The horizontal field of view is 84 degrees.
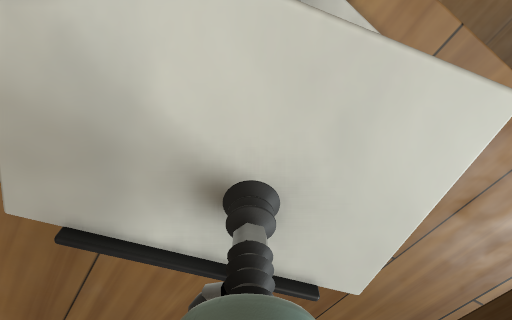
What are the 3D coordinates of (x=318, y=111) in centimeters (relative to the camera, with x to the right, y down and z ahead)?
(2.2, -1.7, 10.3)

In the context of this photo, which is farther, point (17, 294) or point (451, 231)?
point (17, 294)

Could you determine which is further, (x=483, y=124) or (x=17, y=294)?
(x=17, y=294)

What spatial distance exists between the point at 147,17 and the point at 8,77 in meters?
0.054

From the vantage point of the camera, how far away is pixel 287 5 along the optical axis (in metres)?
0.086

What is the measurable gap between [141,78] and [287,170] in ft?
0.207

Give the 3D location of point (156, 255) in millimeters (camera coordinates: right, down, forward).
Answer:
(-47, 45, 135)

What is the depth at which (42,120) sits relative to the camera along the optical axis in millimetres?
105

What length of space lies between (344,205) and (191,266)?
7.7 centimetres

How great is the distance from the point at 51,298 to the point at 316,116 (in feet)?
1.262

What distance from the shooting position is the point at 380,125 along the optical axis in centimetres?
10.5

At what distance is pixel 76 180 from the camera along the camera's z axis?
118 millimetres

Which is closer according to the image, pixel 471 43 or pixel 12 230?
pixel 471 43

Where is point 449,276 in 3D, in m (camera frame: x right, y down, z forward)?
(0.210, 0.127, 0.311)

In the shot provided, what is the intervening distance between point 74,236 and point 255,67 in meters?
0.110

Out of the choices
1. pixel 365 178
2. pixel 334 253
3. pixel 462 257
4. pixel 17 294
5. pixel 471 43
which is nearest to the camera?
pixel 365 178

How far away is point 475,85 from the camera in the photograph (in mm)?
98

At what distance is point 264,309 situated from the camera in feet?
0.207

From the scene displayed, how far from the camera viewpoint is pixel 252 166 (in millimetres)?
114

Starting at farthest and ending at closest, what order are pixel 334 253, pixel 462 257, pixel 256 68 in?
pixel 462 257
pixel 334 253
pixel 256 68

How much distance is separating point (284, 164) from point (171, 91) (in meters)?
0.050

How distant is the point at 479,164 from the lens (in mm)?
237

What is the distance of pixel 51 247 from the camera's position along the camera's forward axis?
0.939 feet
